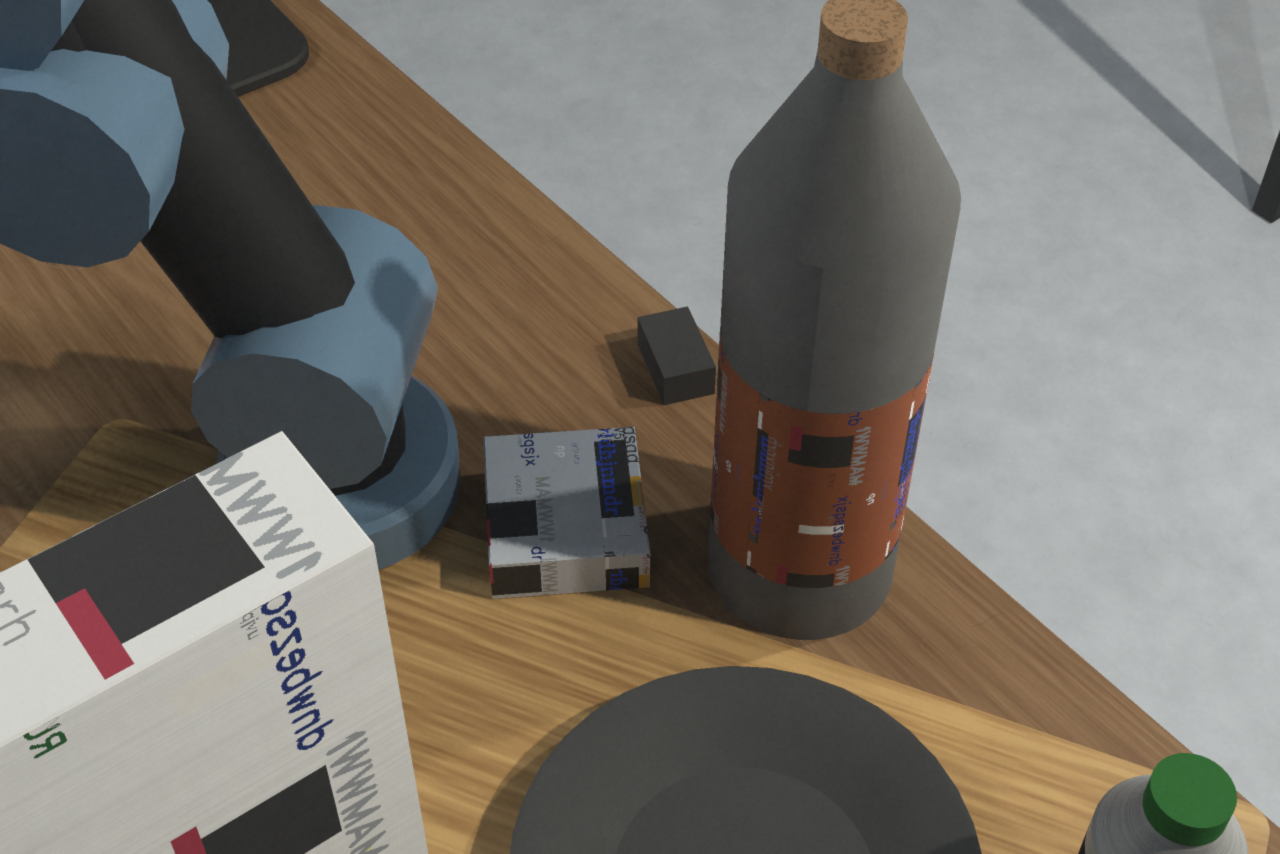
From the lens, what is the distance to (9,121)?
646 mm

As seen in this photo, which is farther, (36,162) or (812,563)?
(812,563)

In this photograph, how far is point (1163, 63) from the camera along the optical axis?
7.908 feet

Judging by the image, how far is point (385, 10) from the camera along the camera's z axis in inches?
97.82

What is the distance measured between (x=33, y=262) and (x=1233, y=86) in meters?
1.833

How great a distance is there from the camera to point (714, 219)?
7.205 feet

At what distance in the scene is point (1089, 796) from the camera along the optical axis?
2.497 feet

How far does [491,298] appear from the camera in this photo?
0.964 metres

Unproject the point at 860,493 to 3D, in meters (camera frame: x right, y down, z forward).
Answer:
(0.092, 0.028, 0.741)

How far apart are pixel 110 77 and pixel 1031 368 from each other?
59.82 inches

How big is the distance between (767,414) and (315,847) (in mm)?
257

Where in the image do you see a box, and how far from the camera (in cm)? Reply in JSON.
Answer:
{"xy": [565, 513], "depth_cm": 82.9}

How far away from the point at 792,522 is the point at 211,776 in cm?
31.9

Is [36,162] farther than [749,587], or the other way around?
[749,587]

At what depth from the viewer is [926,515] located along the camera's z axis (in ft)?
6.184

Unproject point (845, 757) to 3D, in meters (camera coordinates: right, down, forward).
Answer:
(0.088, 0.142, 0.761)

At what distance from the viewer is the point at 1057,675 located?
2.634ft
